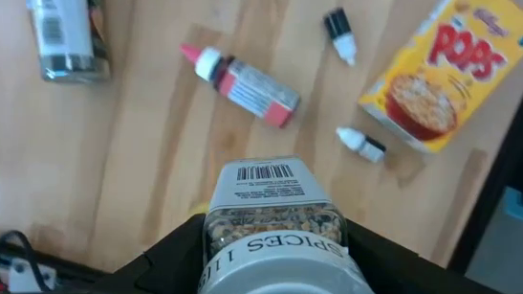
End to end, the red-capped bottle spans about 12 cm.
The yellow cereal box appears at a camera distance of 25 cm.
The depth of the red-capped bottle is 27 cm.
